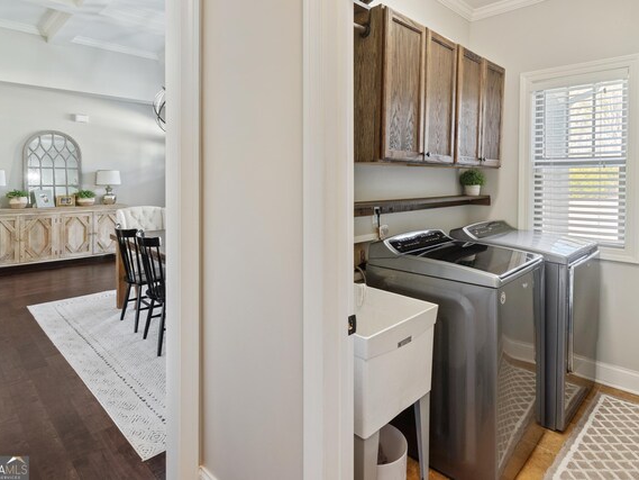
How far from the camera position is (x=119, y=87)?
6678 mm

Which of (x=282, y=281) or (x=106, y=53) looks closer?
(x=282, y=281)

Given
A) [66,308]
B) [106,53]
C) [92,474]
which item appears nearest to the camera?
[92,474]

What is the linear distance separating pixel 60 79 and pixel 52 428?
18.8ft

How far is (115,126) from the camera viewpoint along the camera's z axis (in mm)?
7024

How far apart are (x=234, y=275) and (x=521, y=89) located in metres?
2.72

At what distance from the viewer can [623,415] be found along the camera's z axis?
2.46 metres

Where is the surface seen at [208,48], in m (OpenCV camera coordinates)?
(-0.42, -0.72, 1.56)

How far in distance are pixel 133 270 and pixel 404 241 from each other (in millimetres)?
2496

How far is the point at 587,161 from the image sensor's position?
287 cm

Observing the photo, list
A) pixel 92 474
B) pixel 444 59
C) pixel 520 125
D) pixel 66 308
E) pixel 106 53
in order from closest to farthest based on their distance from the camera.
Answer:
pixel 92 474 → pixel 444 59 → pixel 520 125 → pixel 66 308 → pixel 106 53

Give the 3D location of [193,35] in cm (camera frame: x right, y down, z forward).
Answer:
(-48, -78, 158)

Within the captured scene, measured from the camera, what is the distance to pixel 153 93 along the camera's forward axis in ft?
23.0

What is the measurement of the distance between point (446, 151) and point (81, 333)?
3332 mm

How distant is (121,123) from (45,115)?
44.1 inches

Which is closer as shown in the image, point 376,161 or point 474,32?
point 376,161

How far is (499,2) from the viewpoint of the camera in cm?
308

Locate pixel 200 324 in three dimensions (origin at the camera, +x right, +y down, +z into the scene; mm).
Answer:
(-487, 345, 1685)

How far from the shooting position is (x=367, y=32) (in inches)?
82.7

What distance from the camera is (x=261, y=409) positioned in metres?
1.41

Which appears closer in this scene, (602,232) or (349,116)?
(349,116)

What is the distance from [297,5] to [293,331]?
3.14 feet

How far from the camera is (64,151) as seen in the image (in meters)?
6.52
